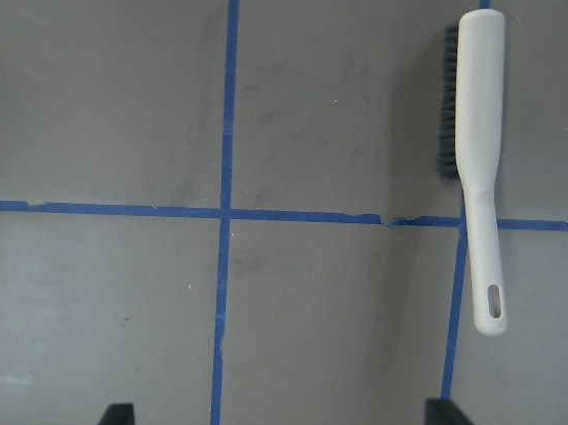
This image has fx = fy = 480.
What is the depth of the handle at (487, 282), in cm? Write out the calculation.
True size ~ 12.2 cm
Opposite edges: (481, 194), (491, 335)
Apparent size = sqrt((491 - 481)**2 + (335 - 194)**2) = 141 px
Depth = focal length * true size / apparent size = 480 * 12.2 / 141 = 41.5 cm
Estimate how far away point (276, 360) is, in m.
0.484
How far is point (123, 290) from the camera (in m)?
0.469
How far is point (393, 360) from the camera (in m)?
0.487
